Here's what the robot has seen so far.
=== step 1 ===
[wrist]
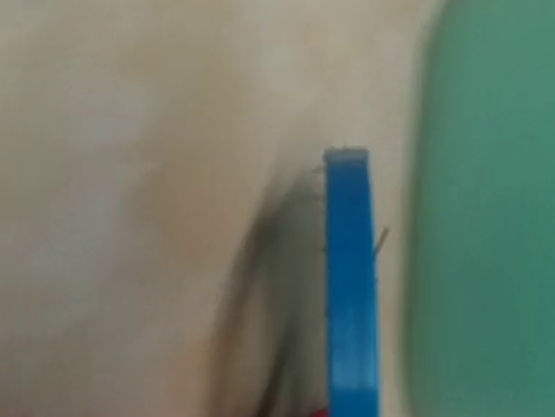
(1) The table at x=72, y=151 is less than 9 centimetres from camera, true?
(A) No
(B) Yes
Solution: A
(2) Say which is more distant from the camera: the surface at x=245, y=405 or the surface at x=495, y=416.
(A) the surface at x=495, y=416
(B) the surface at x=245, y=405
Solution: A
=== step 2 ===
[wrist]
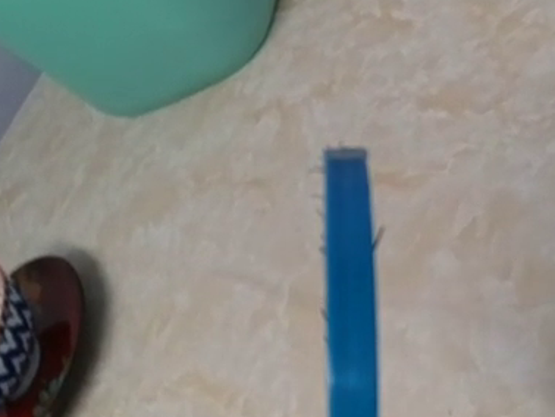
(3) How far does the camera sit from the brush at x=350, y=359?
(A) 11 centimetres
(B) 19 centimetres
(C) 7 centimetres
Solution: A
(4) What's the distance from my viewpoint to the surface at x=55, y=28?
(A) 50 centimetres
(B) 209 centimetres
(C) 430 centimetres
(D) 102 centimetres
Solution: A
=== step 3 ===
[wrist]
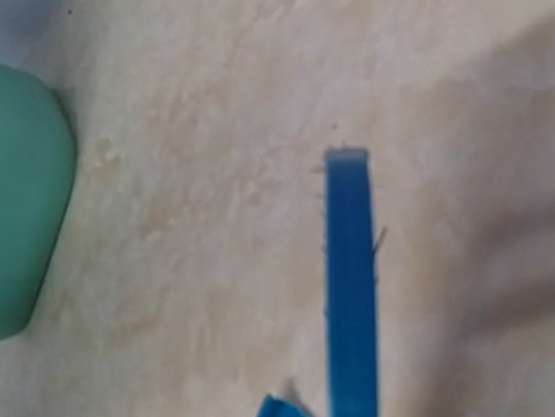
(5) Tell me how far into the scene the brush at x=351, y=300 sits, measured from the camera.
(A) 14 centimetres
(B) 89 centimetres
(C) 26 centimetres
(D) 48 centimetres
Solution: A
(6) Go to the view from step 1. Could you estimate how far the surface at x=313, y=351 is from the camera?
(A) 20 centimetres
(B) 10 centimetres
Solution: A
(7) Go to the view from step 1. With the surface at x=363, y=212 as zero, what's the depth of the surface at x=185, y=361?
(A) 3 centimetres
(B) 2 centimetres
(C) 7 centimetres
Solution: A
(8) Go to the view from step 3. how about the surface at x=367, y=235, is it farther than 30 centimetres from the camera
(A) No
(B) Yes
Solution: A
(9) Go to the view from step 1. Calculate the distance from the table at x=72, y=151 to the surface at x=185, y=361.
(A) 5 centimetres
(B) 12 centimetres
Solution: A
